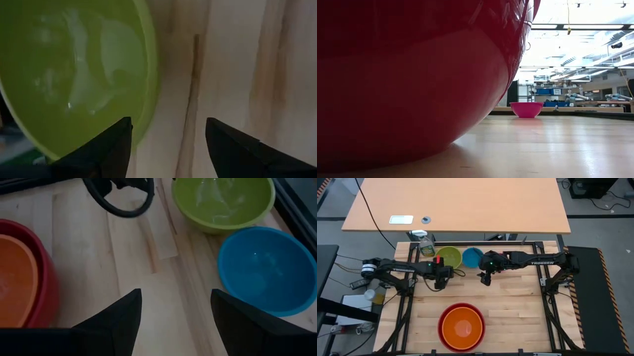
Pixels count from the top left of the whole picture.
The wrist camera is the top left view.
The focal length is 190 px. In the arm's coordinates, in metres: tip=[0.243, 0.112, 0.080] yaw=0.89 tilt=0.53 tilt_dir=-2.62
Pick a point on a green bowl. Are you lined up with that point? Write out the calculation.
Green bowl: pixel (73, 63)
Where the gripper would land: (209, 101)
Gap right in the picture ≈ -0.145 m
Gap up in the picture ≈ 0.037 m
Picture right, in the arm's axes = (cos(yaw), sin(yaw)) = (cos(0.89), sin(0.89)) = (0.629, 0.777)
Picture up, in the arm's axes = (-sin(yaw), cos(yaw)) = (-0.777, 0.629)
Move = gap right × picture right + gap up × picture up = -0.145 × (0.629, 0.777) + 0.037 × (-0.777, 0.629) = (-0.120, -0.089) m
New position = tip + move = (0.243, 0.112) + (-0.120, -0.089) = (0.123, 0.023) m
Distance to move = √((-0.120)² + (-0.089)²) = 0.149 m
Lined up (within 0.02 m)? 0.149 ≥ 0.02, so no
